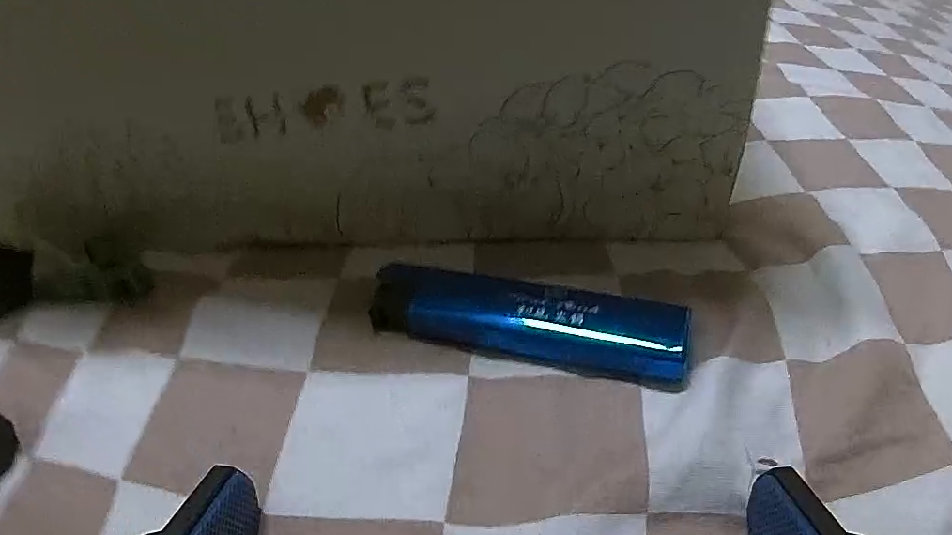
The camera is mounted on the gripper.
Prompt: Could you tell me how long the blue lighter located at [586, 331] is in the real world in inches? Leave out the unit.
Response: 3.1

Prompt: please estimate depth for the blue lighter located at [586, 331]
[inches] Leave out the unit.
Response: 5.2

